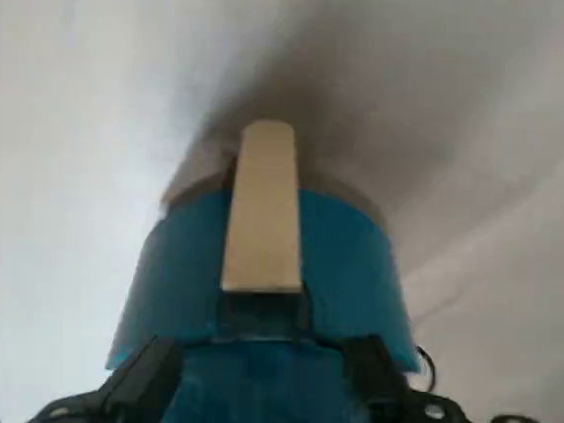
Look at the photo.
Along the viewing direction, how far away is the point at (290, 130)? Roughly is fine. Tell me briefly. Roughly 23 centimeters.
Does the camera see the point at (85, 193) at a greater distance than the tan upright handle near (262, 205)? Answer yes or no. yes
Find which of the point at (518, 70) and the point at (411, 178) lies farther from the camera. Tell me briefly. It would be the point at (411, 178).
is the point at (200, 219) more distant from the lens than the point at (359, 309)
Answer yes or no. yes
